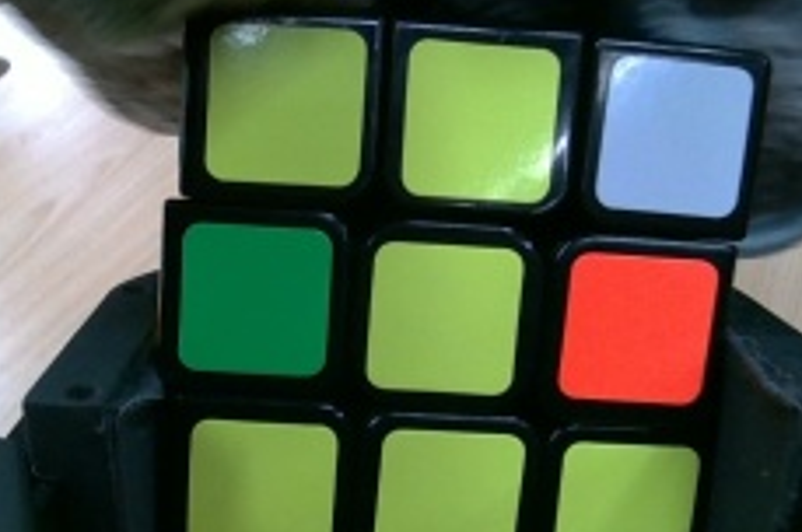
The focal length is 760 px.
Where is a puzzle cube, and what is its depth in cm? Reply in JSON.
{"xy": [450, 316], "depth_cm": 8.1}
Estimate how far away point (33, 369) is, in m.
0.262
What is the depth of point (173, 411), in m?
0.082
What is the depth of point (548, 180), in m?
0.079
